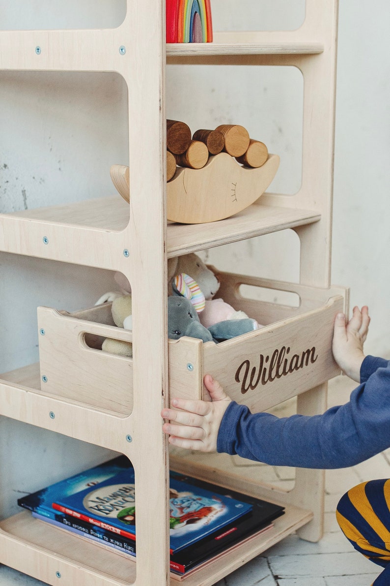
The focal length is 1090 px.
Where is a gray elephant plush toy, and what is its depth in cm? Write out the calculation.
Location: (193, 325)
Endpoints: (168, 314), (257, 328)
Size in the image = sqrt((257 - 168)^2 + (328 - 314)^2) = 90 px
Real size ≈ 13.1 cm
Distance from the camera = focal length * real size / size in the image = 1090 * 13.1 / 90 = 158.7 cm
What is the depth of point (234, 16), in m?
2.225
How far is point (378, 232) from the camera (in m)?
2.557
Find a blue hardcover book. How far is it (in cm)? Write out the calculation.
Location: (183, 508)
Endpoints: (53, 501), (248, 511)
Size in the image = sqrt((248 - 53)^2 + (511 - 501)^2) = 195 px
Real size ≈ 31.3 cm
Distance from the camera = focal length * real size / size in the image = 1090 * 31.3 / 195 = 175.0 cm
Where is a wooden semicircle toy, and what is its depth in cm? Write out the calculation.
Location: (208, 189)
Endpoints: (122, 196), (271, 180)
Size in the image = sqrt((271 - 122)^2 + (196 - 180)^2) = 150 px
Real size ≈ 22.2 cm
Distance from the camera = focal length * real size / size in the image = 1090 * 22.2 / 150 = 161.3 cm
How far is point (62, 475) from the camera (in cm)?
190.0
